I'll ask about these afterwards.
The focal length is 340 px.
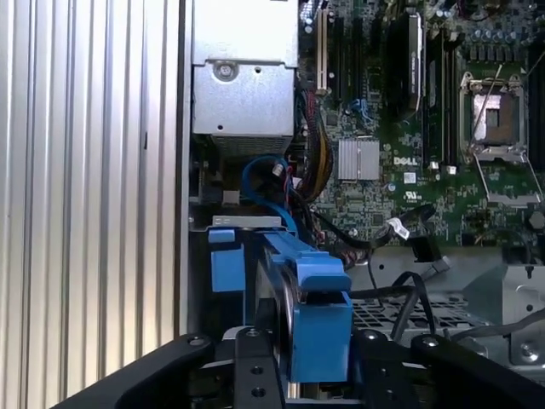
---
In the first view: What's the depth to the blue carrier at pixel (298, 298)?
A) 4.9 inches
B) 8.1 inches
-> A)
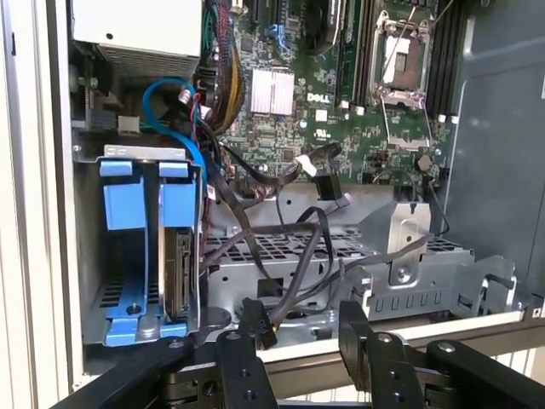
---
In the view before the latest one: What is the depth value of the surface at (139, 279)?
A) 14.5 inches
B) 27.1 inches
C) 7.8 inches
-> A)
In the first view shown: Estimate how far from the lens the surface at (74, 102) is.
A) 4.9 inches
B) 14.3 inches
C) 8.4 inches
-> B)
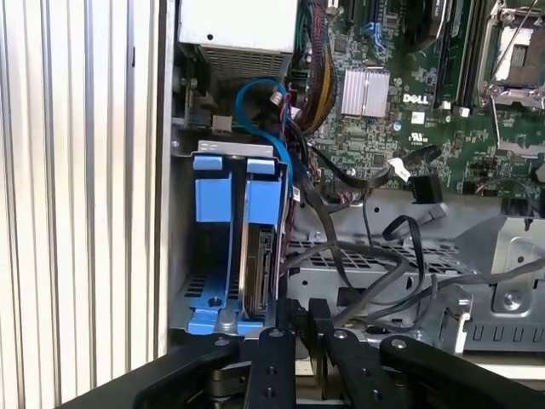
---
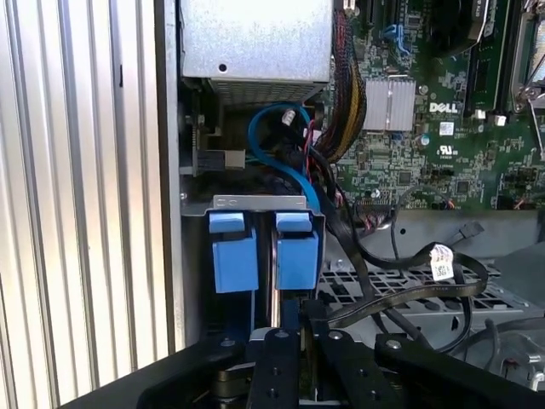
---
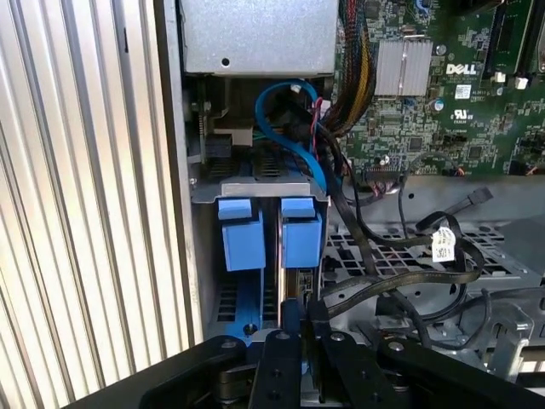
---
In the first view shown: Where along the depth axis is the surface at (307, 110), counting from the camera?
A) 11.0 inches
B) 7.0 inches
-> A)
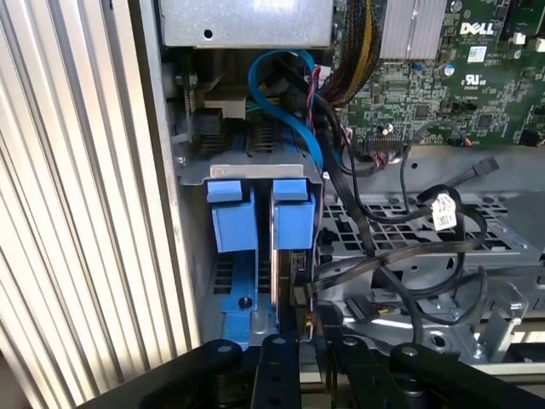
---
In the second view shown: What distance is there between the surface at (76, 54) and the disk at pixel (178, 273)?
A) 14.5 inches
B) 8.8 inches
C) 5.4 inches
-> C)
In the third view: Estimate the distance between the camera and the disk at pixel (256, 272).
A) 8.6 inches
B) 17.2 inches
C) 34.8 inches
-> A)
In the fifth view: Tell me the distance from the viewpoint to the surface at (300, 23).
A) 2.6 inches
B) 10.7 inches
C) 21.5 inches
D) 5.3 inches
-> D)
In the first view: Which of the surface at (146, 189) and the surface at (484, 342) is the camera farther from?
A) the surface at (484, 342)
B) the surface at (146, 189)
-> B)
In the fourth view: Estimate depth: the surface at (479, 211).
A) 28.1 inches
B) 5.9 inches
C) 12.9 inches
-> C)
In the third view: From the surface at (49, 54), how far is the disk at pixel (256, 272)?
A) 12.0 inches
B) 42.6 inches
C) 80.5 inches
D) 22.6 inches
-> A)
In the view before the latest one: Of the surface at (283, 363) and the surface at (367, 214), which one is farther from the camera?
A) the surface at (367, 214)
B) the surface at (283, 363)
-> A)
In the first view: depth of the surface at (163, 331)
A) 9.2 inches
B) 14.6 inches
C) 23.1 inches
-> B)
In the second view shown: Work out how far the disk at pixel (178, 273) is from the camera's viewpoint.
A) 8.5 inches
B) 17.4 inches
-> A)
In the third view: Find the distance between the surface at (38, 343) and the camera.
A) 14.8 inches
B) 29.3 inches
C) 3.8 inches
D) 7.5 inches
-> A)
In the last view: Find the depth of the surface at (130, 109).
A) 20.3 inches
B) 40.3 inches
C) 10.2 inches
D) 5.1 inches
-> D)
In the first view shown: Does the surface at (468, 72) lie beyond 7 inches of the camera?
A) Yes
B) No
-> A)
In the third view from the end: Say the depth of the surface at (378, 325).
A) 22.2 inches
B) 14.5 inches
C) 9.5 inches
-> C)
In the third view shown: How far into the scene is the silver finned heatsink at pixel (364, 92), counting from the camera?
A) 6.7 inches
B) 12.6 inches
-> B)
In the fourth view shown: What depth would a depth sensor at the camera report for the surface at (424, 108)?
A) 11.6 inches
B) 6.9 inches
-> A)
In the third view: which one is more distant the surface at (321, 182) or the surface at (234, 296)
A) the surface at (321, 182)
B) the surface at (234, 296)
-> A)
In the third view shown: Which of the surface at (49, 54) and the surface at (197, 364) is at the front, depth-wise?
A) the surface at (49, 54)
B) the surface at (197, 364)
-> B)
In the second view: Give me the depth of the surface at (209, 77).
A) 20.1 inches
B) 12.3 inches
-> B)
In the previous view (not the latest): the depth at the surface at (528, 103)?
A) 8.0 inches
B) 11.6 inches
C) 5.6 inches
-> B)
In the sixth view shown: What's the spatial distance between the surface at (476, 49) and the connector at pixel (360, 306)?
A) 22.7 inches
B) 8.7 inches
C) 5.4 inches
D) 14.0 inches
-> B)
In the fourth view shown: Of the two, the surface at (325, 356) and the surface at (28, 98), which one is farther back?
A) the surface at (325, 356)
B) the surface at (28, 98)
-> B)
